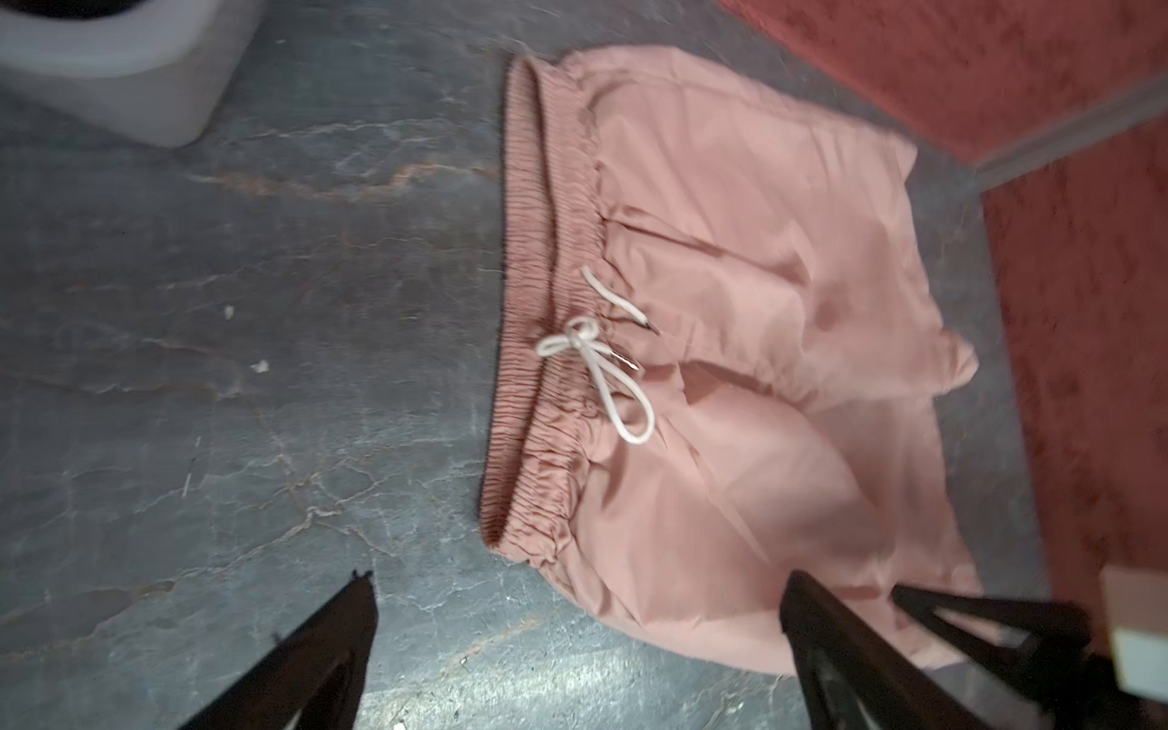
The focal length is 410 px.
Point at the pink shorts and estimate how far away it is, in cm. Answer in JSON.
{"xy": [724, 199], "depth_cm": 37.9}
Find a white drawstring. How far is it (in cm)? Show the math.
Position in the image: (581, 330)
Opposite edges: (563, 333), (654, 424)
Size in the image = √((654 - 563)² + (424 - 333)²) = 129 px
Actual size ≈ 7.5 cm
Depth = focal length × actual size / size in the image = 410 × 7.5 / 129 = 23.8 cm
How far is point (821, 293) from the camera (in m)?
0.404
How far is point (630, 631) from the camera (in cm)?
24.2
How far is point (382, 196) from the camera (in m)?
0.246
